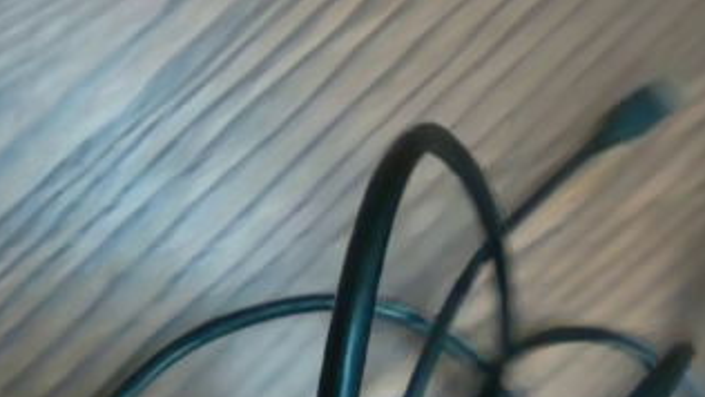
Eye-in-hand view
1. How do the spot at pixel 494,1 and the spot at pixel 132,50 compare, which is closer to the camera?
the spot at pixel 132,50
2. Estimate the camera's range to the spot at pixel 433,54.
about 22.6 cm
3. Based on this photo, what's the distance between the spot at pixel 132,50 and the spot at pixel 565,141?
about 13.7 cm
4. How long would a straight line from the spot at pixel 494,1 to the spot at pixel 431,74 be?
about 3.5 cm
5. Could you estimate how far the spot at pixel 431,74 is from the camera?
about 22.5 cm
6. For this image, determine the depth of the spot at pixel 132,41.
about 19.5 cm
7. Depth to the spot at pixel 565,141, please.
about 23.8 cm
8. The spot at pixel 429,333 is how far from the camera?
about 21.3 cm
